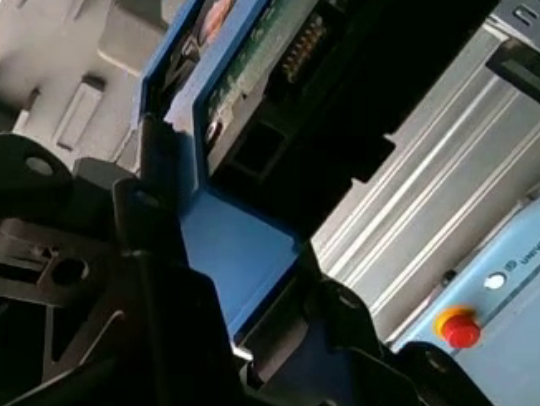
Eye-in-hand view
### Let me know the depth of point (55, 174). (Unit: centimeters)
10.5 centimeters

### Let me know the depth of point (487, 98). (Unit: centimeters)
53.3 centimeters

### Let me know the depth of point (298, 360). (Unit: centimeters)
12.0 centimeters

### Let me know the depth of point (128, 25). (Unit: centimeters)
31.8 centimeters

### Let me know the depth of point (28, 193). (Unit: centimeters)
9.8 centimeters

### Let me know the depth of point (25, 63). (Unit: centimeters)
44.7 centimeters

